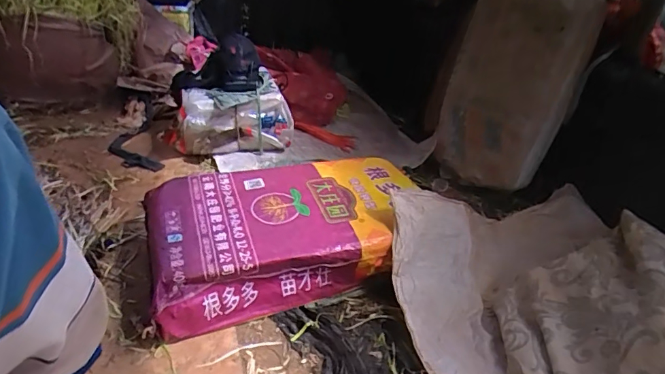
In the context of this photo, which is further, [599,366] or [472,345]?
[472,345]

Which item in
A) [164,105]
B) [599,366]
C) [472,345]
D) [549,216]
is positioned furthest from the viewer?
[164,105]

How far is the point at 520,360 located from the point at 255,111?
3.504 ft

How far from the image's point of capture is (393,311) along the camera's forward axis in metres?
1.03

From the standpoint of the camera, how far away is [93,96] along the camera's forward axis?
1765 mm

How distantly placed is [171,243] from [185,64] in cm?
120.0

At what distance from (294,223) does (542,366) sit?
24.06 inches

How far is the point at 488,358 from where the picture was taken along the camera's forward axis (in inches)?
39.86

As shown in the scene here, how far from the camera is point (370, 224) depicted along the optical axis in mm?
1074

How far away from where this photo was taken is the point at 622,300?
1.02 metres

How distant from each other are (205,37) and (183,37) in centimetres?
10.9

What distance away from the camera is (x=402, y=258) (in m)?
1.05

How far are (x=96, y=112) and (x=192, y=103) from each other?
0.58 meters

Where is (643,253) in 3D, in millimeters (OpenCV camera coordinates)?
(739, 159, 1081)

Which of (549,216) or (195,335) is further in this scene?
(549,216)

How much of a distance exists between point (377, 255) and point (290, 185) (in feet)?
0.95

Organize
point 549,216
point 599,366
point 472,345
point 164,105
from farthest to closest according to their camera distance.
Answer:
1. point 164,105
2. point 549,216
3. point 472,345
4. point 599,366

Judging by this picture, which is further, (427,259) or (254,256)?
(427,259)

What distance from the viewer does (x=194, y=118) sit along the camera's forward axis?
1452mm

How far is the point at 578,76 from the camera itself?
1.79m

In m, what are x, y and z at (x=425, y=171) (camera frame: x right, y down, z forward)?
(0.359, -0.059, 1.749)

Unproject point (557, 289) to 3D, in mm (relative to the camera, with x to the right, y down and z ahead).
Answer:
(557, 253, 1124)

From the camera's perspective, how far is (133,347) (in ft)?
3.08
